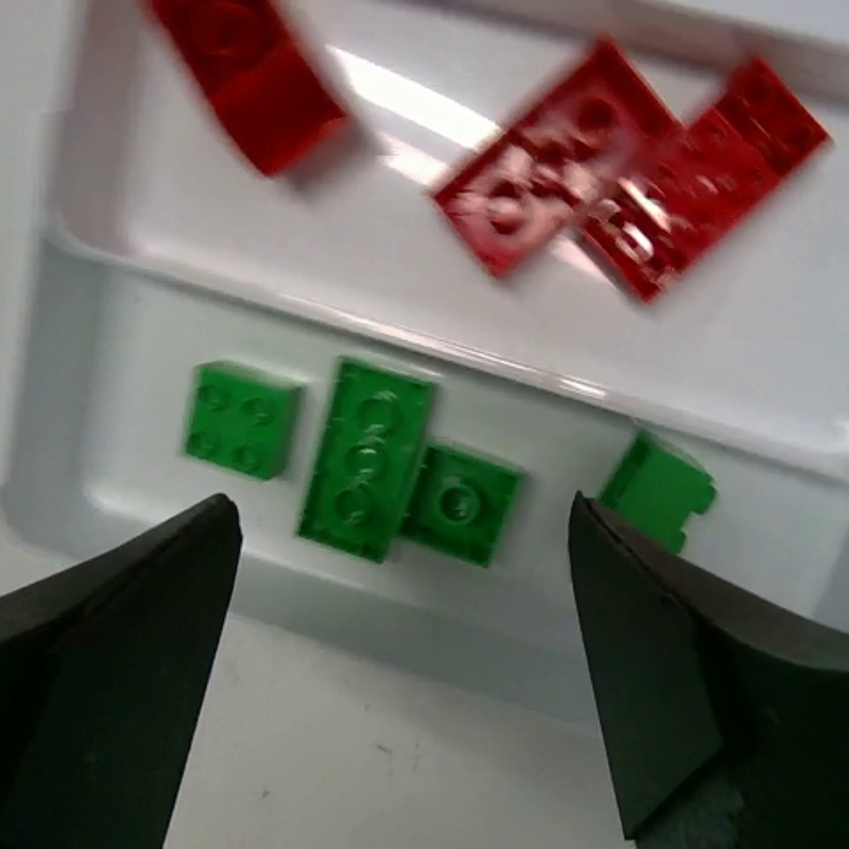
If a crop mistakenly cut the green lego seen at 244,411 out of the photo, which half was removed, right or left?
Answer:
Left.
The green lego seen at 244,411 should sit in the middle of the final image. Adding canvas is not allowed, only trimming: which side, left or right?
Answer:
Right.
